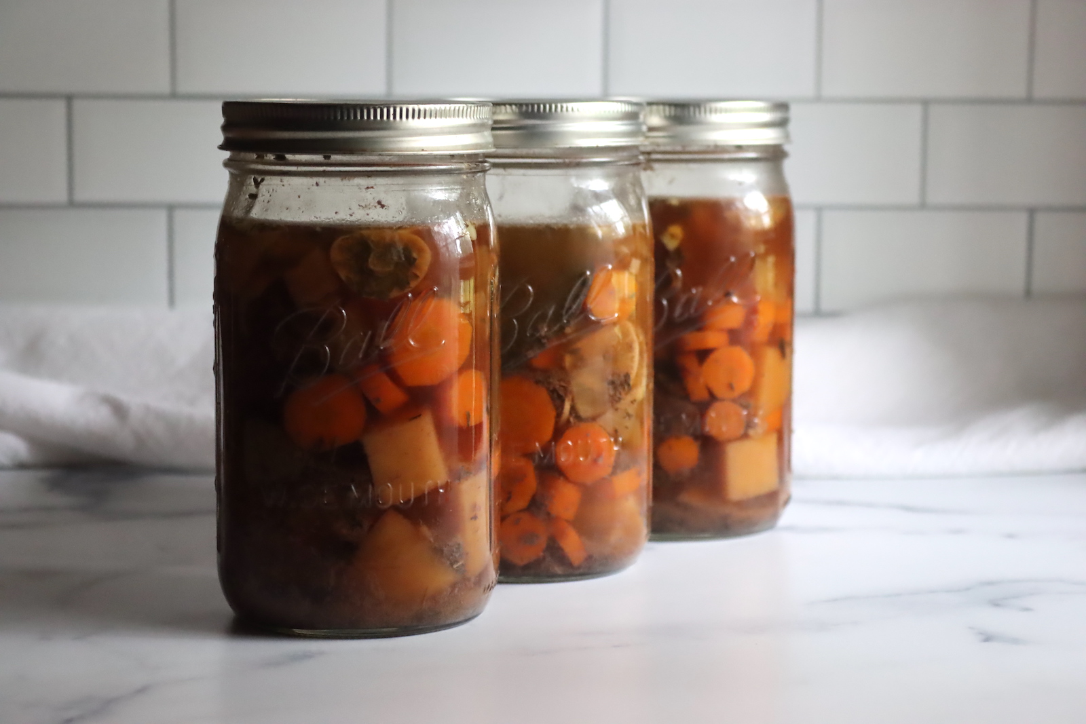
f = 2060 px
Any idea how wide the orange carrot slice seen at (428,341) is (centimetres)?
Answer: Around 2.7 centimetres.
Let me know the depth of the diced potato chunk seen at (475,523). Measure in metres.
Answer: Around 0.695 metres.
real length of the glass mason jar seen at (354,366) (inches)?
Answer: Around 6.8 inches.
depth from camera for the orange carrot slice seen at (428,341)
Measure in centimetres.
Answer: Around 67.0 centimetres.
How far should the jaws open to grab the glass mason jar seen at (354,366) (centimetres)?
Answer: Around 8.9 centimetres.
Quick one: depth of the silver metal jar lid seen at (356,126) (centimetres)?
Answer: Around 65.3 centimetres.
